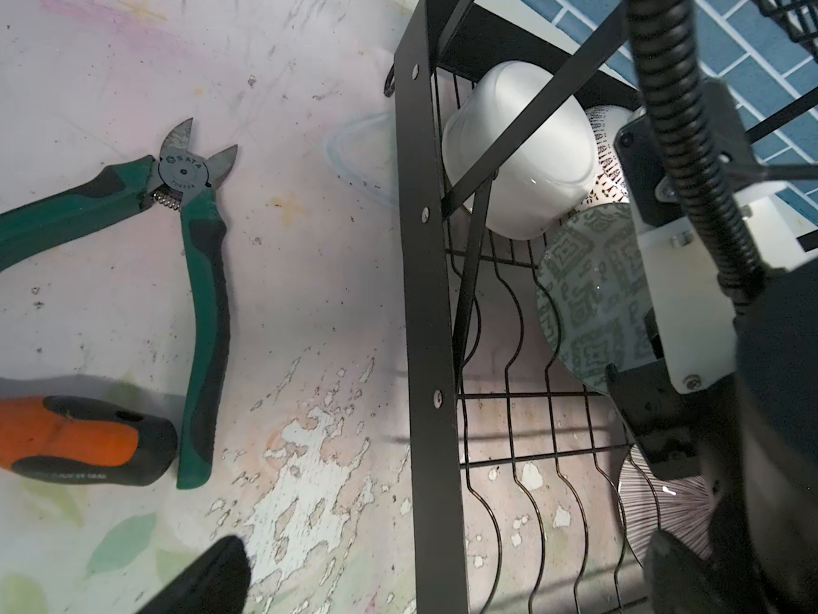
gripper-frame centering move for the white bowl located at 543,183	6.8 centimeters right, 4.2 centimeters up
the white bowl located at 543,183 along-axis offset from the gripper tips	20.2 centimeters
